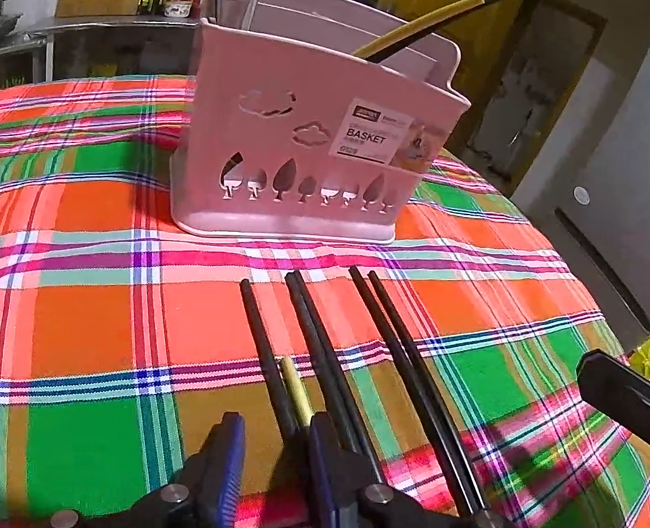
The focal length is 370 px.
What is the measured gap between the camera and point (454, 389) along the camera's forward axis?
0.167m

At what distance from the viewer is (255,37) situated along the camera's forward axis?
127 millimetres

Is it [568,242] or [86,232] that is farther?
[568,242]

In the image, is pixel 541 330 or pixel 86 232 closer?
pixel 86 232

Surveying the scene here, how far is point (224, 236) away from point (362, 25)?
0.577 feet

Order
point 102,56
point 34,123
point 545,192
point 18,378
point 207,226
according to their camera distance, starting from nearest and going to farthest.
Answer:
point 18,378 < point 207,226 < point 34,123 < point 102,56 < point 545,192

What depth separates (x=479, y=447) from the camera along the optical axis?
14.6 cm

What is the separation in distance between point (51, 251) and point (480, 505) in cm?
22.7

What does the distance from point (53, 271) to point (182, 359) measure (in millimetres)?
77

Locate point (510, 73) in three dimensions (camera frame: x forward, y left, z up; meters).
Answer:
(2.909, -1.832, 1.936)

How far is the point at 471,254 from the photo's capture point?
0.276m

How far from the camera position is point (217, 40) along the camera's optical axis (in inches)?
4.93

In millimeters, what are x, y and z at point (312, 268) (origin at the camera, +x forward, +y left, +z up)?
(195, 7, -2)

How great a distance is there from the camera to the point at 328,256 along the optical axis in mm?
207

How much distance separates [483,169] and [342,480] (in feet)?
12.802

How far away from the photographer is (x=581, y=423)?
0.604ft

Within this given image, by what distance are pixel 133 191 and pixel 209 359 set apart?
0.391 feet

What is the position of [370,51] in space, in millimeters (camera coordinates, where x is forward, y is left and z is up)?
(148, -23, 99)

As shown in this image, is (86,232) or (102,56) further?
(102,56)

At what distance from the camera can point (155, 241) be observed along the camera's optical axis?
0.169 meters

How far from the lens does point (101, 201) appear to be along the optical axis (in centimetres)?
17.5

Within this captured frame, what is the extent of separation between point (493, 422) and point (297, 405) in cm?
10.5

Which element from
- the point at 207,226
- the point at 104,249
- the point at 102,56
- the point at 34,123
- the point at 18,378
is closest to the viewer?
the point at 18,378
